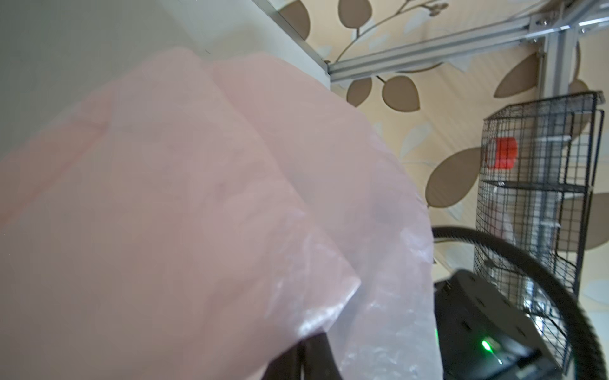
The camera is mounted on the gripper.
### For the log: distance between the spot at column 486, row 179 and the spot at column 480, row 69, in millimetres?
approx. 222 millimetres

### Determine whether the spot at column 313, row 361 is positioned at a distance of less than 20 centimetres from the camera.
yes

